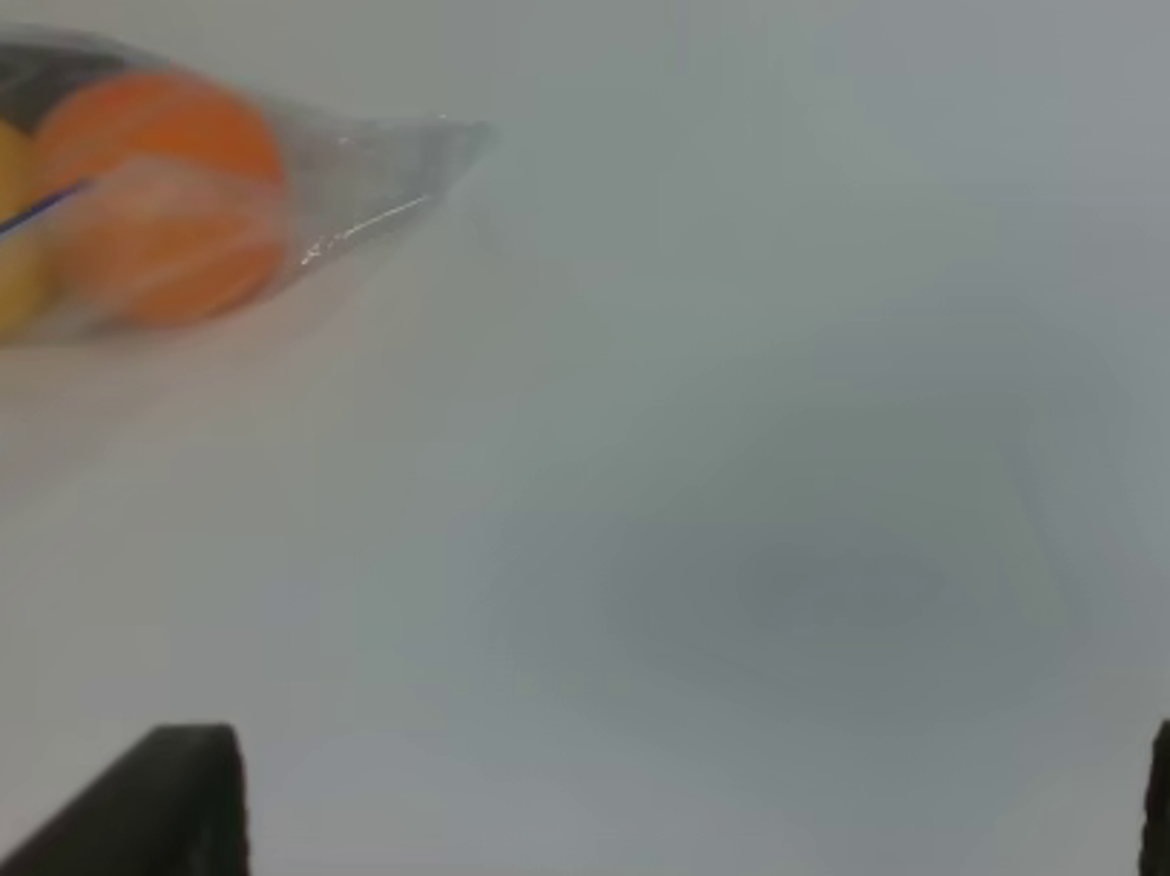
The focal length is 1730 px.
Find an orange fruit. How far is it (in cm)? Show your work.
Location: (173, 239)
Edge pixels: (134, 73), (198, 320)
Apparent size = sqrt((198 - 134)**2 + (320 - 73)**2) = 255 px
Actual size ~ 7.4 cm
Distance from the camera = focal length * actual size / apparent size = 1730 * 7.4 / 255 = 50.2 cm
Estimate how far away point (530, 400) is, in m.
0.47
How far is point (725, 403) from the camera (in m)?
0.46
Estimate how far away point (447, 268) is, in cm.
51.3
